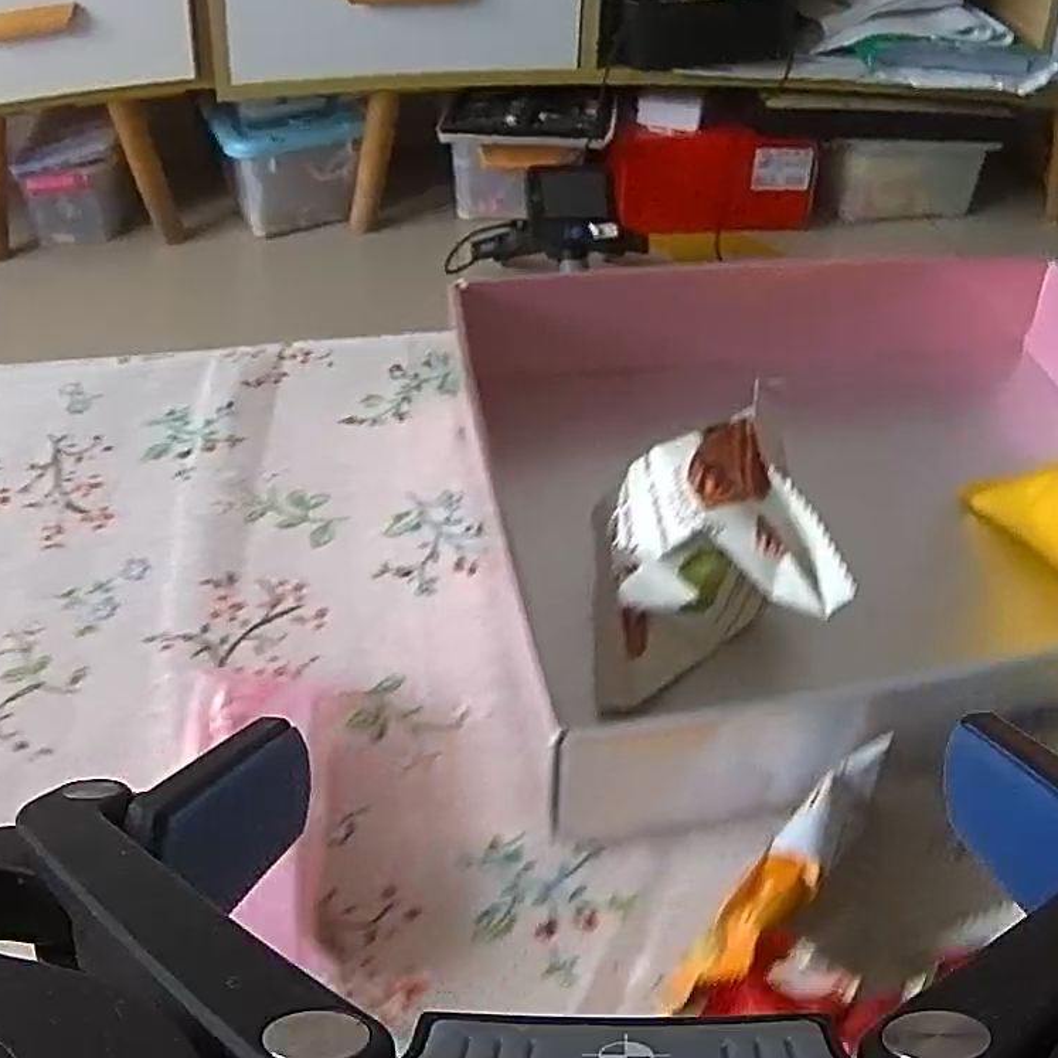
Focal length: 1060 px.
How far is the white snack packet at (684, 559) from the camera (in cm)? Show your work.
Real size ~ 5.5 cm
Edges: (636, 459), (725, 642)
Apparent size = sqrt((725 - 636)**2 + (642 - 459)**2) = 203 px
Depth = focal length * real size / apparent size = 1060 * 5.5 / 203 = 28.7 cm
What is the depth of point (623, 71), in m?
1.040
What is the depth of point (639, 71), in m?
1.041
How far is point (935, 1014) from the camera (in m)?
0.061
